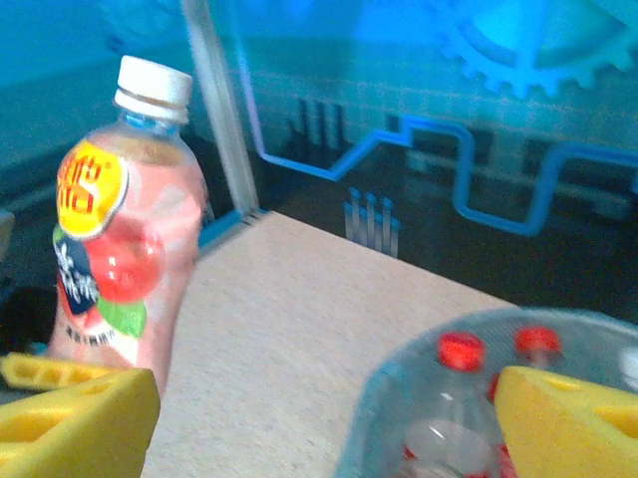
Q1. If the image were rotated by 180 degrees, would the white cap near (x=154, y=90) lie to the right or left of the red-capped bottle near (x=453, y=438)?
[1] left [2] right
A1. 2

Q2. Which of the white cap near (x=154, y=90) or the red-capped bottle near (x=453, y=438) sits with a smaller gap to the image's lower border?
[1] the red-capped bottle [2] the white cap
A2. 1

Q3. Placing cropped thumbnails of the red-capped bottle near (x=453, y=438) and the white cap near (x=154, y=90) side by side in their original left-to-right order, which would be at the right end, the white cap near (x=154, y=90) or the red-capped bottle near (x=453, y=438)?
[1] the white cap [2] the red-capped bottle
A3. 2

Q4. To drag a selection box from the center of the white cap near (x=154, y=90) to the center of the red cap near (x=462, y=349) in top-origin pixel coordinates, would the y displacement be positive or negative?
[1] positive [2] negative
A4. 1

